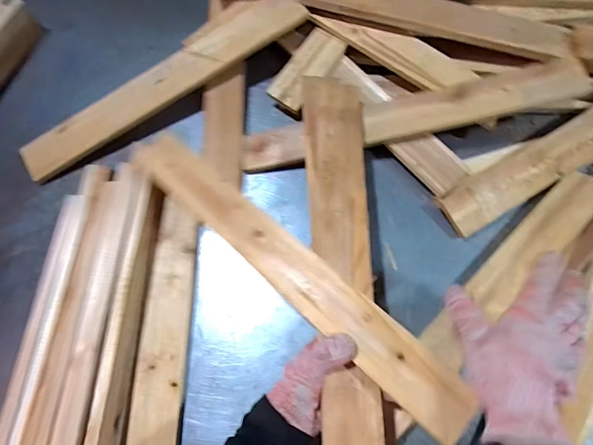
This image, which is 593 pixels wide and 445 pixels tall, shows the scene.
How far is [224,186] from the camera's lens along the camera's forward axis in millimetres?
462

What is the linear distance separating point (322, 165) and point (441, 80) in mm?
237

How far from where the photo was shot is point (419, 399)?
0.346 metres

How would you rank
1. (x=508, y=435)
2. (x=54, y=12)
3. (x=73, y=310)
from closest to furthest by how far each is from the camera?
(x=508, y=435)
(x=73, y=310)
(x=54, y=12)

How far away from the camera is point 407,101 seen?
1.792 feet

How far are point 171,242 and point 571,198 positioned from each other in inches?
22.17

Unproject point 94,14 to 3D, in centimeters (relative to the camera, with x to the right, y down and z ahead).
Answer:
(-37.1, -38.5, 71.0)

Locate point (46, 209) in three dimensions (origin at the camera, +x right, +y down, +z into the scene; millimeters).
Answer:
(-380, -20, 590)

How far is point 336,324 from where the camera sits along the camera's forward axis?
0.384m

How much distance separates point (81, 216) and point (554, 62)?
2.237ft

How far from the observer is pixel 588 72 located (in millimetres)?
490

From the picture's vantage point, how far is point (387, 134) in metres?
0.535

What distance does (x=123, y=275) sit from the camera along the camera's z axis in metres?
0.484

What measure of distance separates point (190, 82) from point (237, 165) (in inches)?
5.99

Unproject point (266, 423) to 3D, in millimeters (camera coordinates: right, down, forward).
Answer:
(-28, 196, 365)

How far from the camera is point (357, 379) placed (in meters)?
0.375

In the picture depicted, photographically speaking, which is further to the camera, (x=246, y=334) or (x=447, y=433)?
(x=246, y=334)

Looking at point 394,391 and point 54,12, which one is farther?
point 54,12

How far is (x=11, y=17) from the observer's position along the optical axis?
64.3 centimetres

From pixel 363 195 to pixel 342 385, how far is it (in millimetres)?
222

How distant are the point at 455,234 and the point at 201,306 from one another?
0.373 meters

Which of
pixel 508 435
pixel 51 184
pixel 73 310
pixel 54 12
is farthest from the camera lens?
pixel 54 12

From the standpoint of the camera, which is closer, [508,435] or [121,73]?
[508,435]
